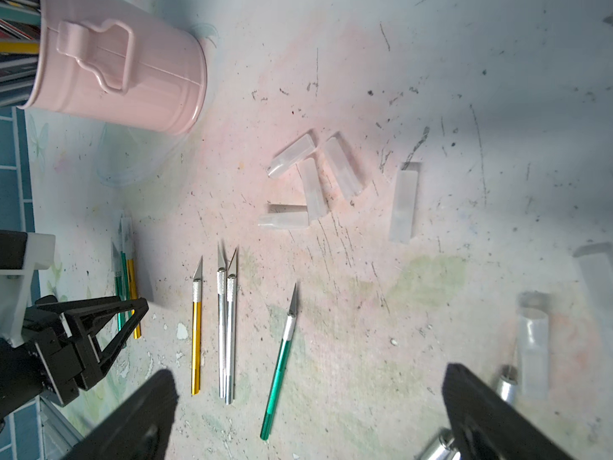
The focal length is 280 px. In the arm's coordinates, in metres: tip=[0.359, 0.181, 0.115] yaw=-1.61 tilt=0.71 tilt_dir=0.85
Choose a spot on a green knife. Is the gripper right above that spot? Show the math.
Green knife: at (292, 309)
Spot straight below the gripper: (395, 296)
Error right in the image ≈ -0.079 m
Error up in the image ≈ -0.023 m
Image right, in the arm's axes = (cos(yaw), sin(yaw)) = (cos(-1.61), sin(-1.61)) = (-0.039, -0.999)
Image up, in the arm's axes = (-sin(yaw), cos(yaw)) = (0.999, -0.039)
Move = error right * image right + error up * image up = -0.079 * (-0.039, -0.999) + (-0.023) * (0.999, -0.039) = (-0.020, 0.080) m
Target = tip + move = (0.359, 0.181) + (-0.020, 0.080) = (0.339, 0.261) m
Distance to move = sqrt((-0.020)^2 + 0.080^2) = 0.082 m
Lined up (within 0.02 m)? 0.082 >= 0.02, so no
